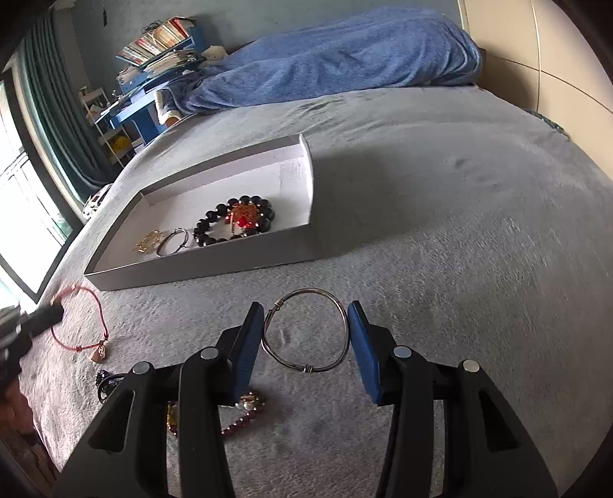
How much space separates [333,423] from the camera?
0.334 feet

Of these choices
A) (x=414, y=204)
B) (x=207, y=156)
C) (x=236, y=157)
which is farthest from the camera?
(x=207, y=156)

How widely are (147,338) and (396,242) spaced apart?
0.745ft

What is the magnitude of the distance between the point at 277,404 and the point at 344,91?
0.894 m

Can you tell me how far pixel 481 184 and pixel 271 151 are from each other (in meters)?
0.269

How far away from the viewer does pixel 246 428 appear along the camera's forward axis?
0.350ft

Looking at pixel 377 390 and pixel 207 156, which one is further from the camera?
pixel 207 156

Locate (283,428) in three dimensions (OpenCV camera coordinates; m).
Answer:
(-0.011, 0.099, 0.104)

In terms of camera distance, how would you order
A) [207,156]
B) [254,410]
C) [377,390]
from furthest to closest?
[207,156] > [254,410] > [377,390]

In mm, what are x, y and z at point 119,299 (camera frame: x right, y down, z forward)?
(-212, 55, 206)

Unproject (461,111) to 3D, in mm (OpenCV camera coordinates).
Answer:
(364, -324, 380)

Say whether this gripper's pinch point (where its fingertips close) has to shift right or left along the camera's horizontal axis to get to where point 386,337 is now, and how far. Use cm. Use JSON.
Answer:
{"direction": "right", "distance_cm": 3.2}

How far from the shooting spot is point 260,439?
10.1 cm

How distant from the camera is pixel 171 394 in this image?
62mm

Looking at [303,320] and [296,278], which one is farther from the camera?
[296,278]

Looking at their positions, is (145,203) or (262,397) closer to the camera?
(262,397)

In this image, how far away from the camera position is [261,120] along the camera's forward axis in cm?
53.2

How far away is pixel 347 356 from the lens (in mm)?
128

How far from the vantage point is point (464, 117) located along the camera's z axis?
352mm

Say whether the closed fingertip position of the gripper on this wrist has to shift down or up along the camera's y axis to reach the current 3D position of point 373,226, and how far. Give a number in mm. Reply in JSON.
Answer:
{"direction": "up", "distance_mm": 58}

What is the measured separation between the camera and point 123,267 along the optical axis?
0.182m

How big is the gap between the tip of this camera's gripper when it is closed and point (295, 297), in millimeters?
36

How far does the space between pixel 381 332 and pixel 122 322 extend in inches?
9.47

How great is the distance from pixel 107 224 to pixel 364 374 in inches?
20.61

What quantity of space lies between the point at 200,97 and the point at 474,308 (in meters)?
1.103

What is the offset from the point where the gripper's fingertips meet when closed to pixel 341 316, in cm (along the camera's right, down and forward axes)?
(2.3, 0.5, 1.7)

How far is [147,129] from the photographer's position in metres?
1.425
